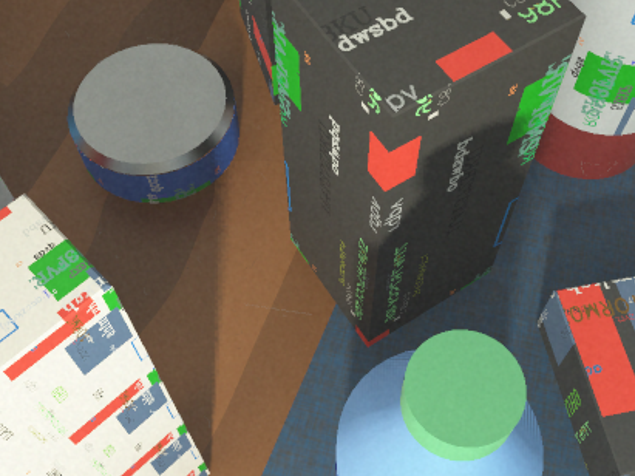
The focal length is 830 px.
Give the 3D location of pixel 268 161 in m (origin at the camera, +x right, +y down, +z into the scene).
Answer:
(-0.027, -0.041, 0.446)

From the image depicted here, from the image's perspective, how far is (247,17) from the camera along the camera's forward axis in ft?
1.543

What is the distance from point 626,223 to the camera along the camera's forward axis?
42.6 centimetres

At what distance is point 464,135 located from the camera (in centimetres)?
27.3

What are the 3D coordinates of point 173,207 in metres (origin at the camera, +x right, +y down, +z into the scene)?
(-0.075, -0.016, 0.433)

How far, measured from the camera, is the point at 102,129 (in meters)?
0.415

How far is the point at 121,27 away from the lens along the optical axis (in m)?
0.495

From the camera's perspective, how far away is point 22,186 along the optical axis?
44.0 cm

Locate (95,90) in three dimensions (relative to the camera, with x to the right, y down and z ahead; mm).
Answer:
(-114, -76, 427)

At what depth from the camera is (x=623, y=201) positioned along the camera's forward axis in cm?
43.2

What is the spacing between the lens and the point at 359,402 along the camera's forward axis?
24.6 cm

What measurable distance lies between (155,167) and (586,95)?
0.209 metres

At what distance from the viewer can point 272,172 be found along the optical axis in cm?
44.3
